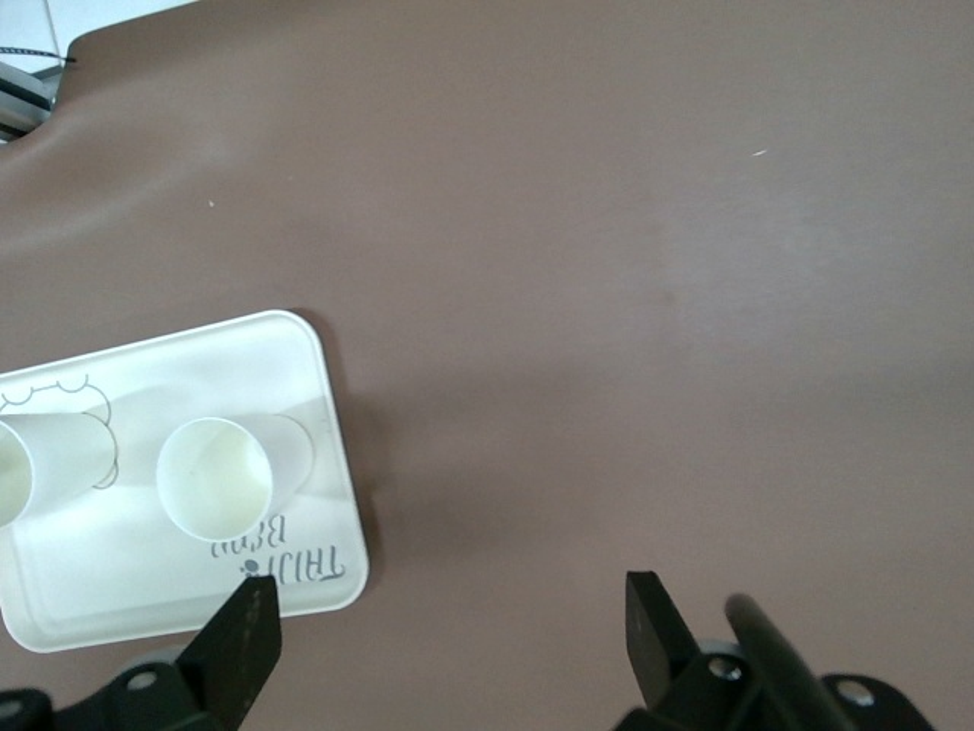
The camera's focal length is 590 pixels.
- From the camera, how far is the free cup at column 221, row 472? Answer in a sentence. Answer 'none' if you can't see it.
- The depth is 40.2 cm.
- Give the pixel coordinates of the tray. Answer 'none' if you can't see it.
- column 327, row 456
